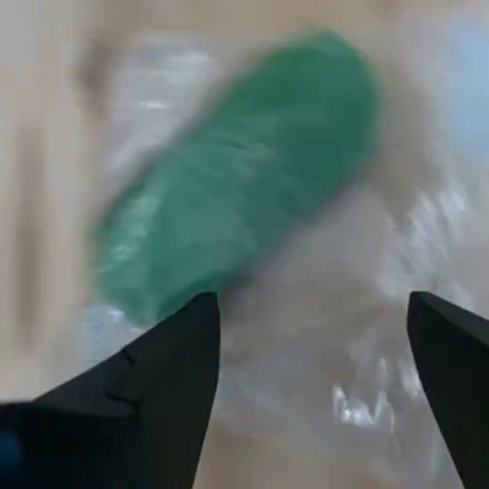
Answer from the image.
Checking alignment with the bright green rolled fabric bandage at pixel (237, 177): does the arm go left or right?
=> Relative to the gripper, the bright green rolled fabric bandage at pixel (237, 177) is on the left.
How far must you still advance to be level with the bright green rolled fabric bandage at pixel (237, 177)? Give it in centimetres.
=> Depth-wise, along the approach, the bright green rolled fabric bandage at pixel (237, 177) lies in front of the fingers by 4.5 centimeters.
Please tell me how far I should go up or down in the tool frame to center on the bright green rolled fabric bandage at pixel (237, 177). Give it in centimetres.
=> Aligning the fingers with the bright green rolled fabric bandage at pixel (237, 177), as seen in the wrist camera, takes a vertical move of 2.6 centimeters up.
